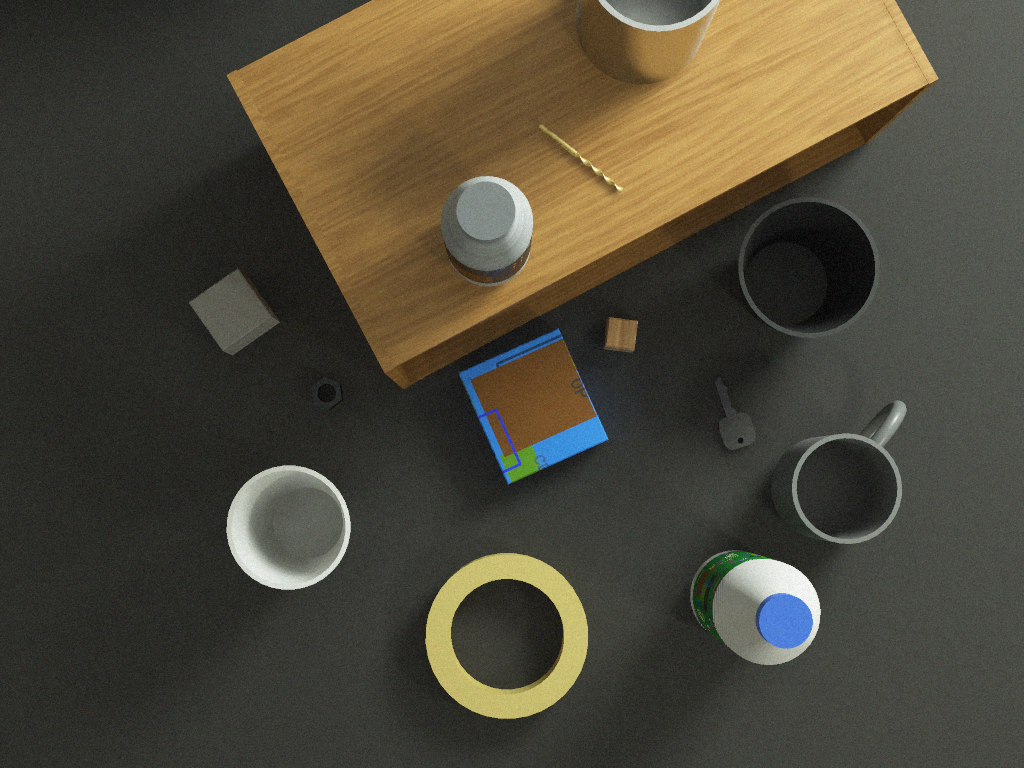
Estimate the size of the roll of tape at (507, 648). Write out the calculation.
Real size ≈ 10.8 cm
Edges: (507, 553), (507, 718)
Size in pixels = 718 - 553 = 165 px
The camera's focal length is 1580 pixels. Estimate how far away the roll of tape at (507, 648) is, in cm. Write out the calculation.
Distance = focal length × real size / size in pixels = 1580 × 10.8 / 165 = 103.4 cm
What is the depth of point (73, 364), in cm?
107.9
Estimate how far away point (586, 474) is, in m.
1.075
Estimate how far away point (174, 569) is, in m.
1.071
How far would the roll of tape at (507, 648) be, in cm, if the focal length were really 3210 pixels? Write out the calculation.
Distance = focal length × real size / size in pixels = 3210 × 10.8 / 165 = 210.1 cm
